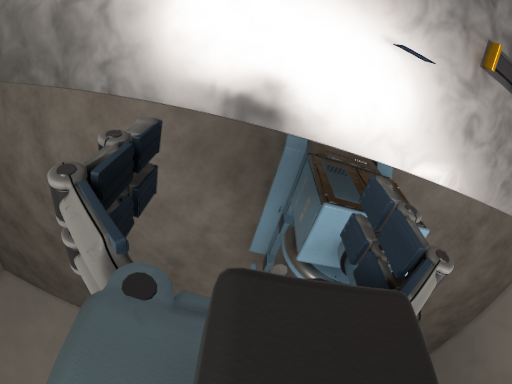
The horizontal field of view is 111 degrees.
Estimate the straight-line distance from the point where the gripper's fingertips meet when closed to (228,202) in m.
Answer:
1.295

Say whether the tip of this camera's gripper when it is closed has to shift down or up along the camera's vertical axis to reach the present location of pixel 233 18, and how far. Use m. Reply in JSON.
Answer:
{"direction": "up", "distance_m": 0.190}

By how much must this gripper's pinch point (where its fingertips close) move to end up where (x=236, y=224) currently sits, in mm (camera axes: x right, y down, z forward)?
(-115, 193, 1366)

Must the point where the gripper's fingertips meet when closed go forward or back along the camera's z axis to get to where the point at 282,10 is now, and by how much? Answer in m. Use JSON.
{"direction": "forward", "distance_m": 0.096}

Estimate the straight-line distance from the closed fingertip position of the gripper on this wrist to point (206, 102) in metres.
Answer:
0.202

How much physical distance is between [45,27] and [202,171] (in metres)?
1.103

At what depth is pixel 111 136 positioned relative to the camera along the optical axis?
100 mm

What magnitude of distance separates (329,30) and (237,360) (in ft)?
1.046

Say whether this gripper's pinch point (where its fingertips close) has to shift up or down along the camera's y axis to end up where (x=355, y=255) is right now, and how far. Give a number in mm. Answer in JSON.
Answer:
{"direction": "down", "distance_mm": 41}

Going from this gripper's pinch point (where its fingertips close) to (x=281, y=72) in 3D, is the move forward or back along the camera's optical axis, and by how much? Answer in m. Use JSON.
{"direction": "forward", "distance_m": 0.137}

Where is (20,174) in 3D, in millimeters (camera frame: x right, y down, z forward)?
(-1733, -129, 1399)

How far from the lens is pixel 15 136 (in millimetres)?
1235

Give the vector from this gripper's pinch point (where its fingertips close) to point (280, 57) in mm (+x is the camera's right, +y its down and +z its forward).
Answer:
(25, -150, 127)

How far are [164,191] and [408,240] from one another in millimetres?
1436

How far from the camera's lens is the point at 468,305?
207.1 cm

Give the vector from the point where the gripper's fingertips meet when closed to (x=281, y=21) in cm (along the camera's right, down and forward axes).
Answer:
(2.6, -18.6, 10.4)

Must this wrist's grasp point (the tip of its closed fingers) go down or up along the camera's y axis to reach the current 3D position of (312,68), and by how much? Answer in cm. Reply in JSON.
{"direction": "up", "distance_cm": 13.9}

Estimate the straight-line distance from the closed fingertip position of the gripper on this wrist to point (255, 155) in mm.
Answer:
1139

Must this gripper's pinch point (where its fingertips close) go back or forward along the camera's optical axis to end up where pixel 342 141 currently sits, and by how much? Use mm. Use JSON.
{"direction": "forward", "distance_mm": 180}

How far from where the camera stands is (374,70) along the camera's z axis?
0.904ft
